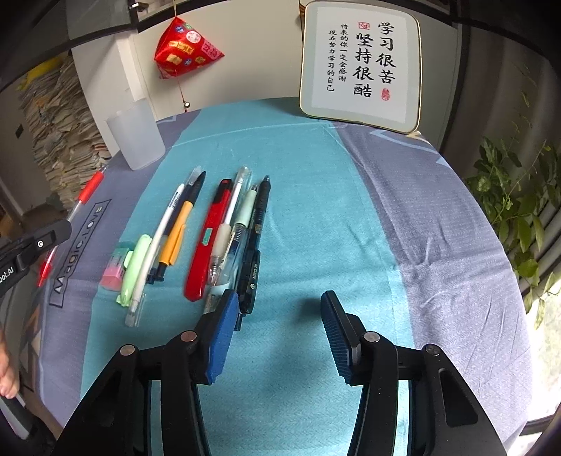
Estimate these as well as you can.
Which is more close to camera, the black pen at pixel (258, 225) or the framed calligraphy board at pixel (361, 63)? the black pen
Compute the depth of the green highlighter at pixel (135, 260) in camera coordinates. about 149 mm
Which is more close to camera, the cup at pixel (137, 137) or the point at (392, 234)? the point at (392, 234)
